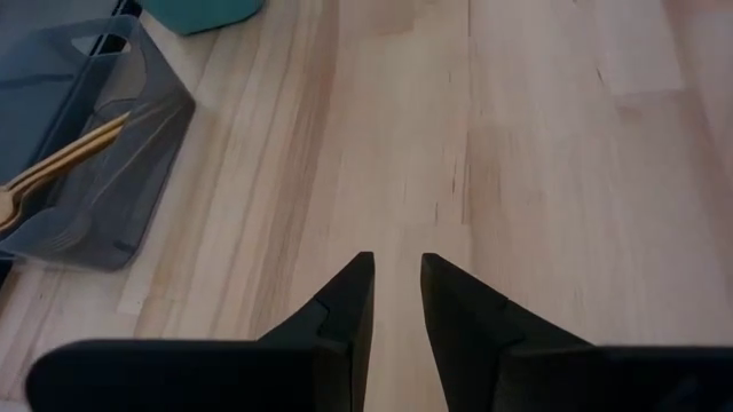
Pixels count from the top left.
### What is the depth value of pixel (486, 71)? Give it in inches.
About 11.0 inches.

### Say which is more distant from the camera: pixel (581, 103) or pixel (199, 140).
Pixel (199, 140).

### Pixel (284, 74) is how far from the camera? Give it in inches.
About 13.2 inches.

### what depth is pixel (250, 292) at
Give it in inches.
About 9.9 inches.

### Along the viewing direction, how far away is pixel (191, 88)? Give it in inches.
About 14.2 inches.

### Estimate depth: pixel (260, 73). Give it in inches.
About 13.5 inches.

